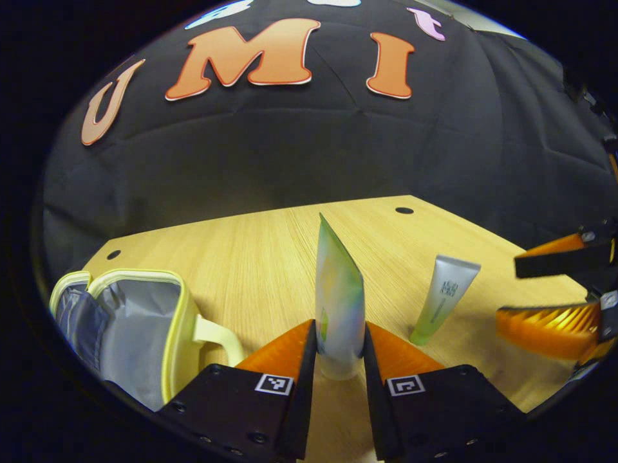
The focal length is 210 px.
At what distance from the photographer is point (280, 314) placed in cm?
22.9

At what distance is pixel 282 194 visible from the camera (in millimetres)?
567

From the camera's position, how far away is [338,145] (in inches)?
20.23

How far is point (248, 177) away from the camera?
518 millimetres

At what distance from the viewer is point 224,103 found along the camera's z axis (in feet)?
1.263

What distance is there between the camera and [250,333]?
0.666ft

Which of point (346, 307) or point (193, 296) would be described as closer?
point (346, 307)

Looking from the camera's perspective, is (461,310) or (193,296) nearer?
(461,310)

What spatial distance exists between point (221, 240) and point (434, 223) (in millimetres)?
508

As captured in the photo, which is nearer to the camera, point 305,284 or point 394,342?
point 394,342

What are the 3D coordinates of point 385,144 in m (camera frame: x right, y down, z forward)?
(0.213, -0.293, 0.522)

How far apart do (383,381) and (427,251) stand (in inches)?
12.70

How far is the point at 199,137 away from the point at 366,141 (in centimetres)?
44.9

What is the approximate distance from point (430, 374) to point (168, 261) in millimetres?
468

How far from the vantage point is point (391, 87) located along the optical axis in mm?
414

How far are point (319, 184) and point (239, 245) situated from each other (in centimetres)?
30.2

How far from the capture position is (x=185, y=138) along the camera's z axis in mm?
411

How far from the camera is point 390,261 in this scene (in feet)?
1.020

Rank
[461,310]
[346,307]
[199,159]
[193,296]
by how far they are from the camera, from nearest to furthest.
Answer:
[346,307] → [461,310] → [193,296] → [199,159]

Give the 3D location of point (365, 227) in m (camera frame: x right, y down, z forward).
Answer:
(0.122, -0.011, 0.436)

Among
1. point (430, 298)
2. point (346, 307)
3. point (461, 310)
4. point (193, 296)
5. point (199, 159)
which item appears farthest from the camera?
point (199, 159)

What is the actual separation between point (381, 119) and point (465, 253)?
45.1cm

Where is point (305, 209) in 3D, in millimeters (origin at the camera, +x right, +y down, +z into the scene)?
(-11, -67, 566)
